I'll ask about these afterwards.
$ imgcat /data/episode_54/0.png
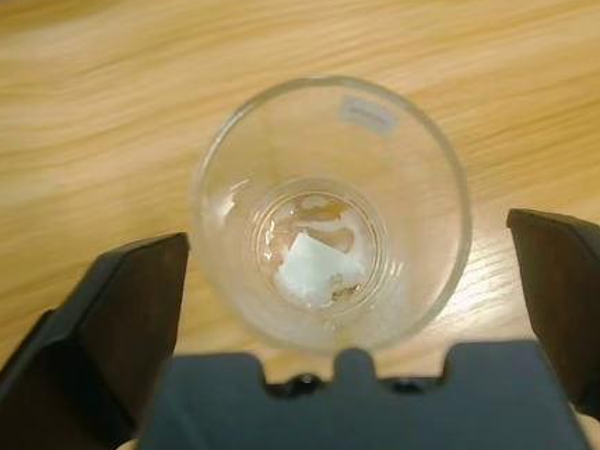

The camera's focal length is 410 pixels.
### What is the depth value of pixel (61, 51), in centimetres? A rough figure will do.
20 cm from the camera.

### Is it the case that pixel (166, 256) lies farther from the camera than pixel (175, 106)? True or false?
False.

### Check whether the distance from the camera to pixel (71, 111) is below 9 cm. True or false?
False.

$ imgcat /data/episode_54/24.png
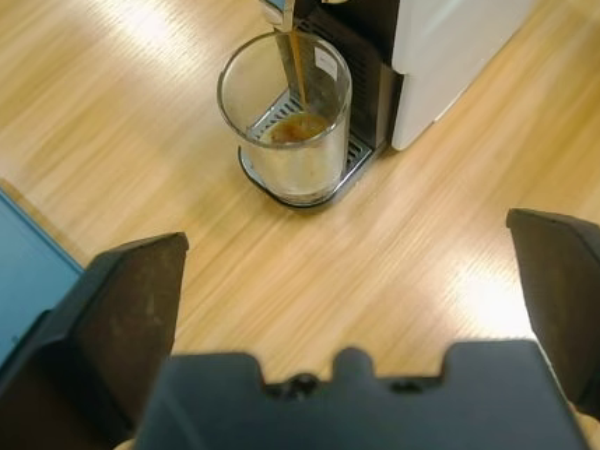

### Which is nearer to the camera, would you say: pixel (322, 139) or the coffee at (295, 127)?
I'd say pixel (322, 139).

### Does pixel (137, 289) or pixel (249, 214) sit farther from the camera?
Looks like pixel (249, 214).

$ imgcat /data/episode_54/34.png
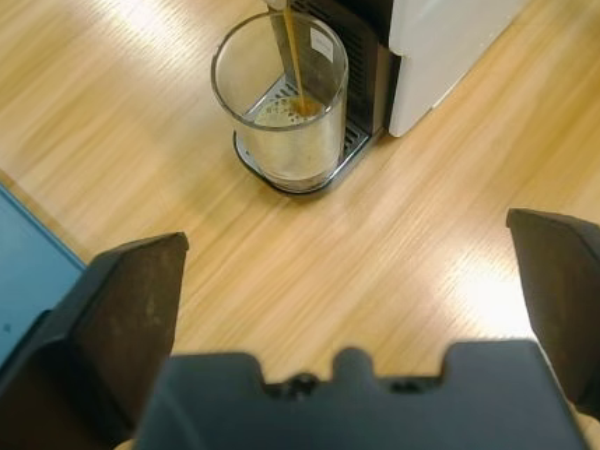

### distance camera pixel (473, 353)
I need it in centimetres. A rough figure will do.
It's 5 cm away.

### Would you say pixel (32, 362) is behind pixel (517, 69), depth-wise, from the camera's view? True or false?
False.

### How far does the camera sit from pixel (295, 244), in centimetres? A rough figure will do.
Approximately 31 cm.

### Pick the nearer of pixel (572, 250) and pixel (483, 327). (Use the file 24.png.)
Pixel (572, 250), I think.

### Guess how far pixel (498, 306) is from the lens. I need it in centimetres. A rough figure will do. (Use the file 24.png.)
Roughly 28 cm.

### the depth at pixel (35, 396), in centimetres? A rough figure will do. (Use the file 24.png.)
Estimated at 7 cm.

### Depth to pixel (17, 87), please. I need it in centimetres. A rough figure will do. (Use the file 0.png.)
Looks like 19 cm.

